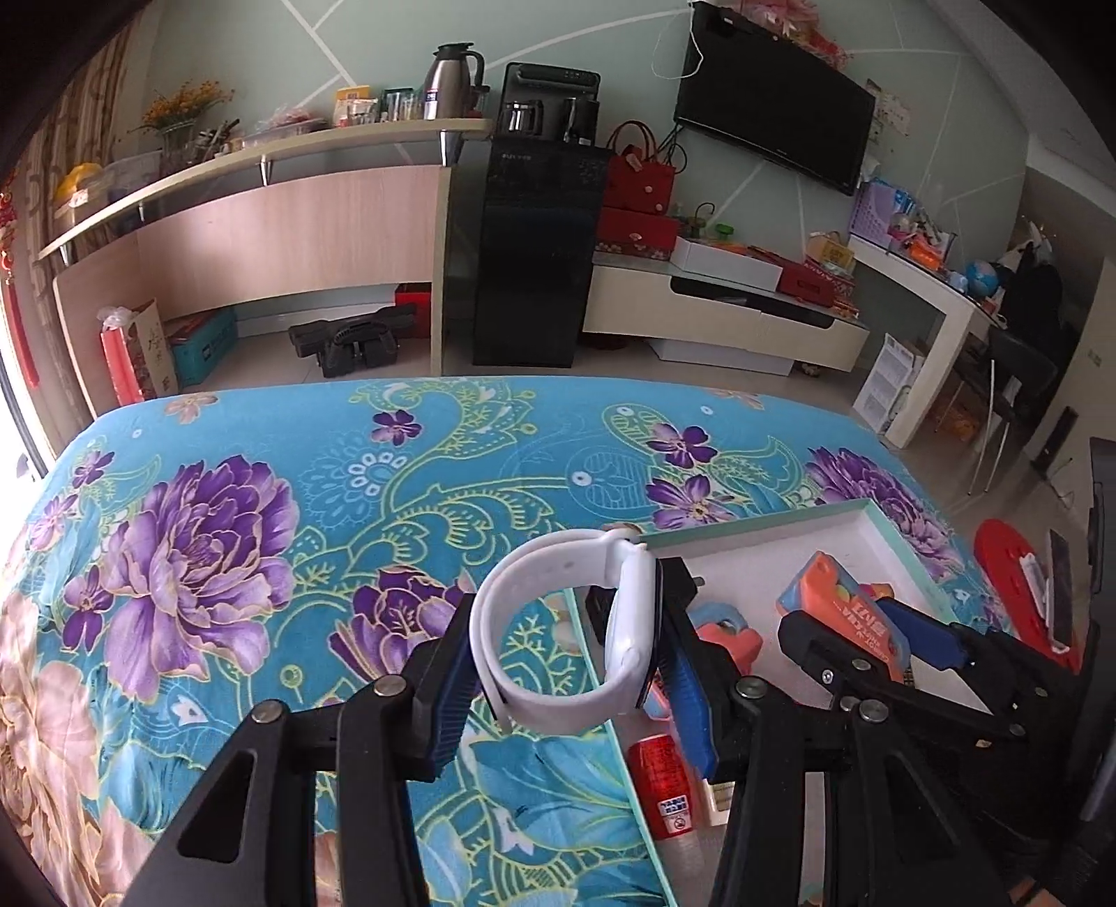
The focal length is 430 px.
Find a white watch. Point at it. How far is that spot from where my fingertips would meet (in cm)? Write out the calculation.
Where the fingertips would meet: at (565, 603), depth: about 13.1 cm
White watch: at (567, 559), depth: about 11.7 cm
Forward = object depth - fingertip depth = 11.7 - 13.1 = -1.4 cm
Right of the fingertips: about 0.1 cm
Down from the fingertips: about -1.6 cm
Straight-line distance = sqrt(forward^2 + right^2 + down^2) = sqrt((-1.4)^2 + 0.1^2 + (-1.6)^2) = 2.1 cm
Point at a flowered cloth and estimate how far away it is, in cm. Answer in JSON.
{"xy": [210, 555], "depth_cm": 22.0}
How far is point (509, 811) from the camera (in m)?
0.159
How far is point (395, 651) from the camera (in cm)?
21.1
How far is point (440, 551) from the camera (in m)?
0.263
